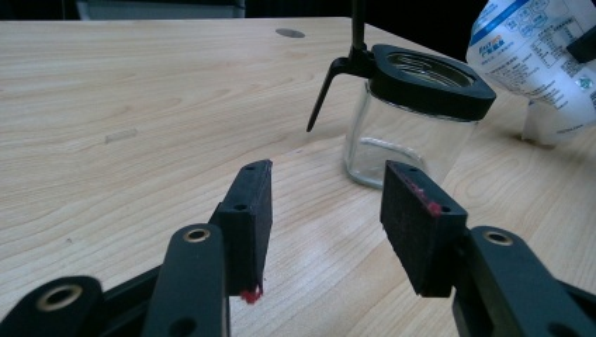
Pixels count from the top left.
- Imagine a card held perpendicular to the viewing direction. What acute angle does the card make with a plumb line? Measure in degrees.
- ~38°
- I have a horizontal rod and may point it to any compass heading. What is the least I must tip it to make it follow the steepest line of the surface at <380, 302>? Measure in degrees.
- ~0°
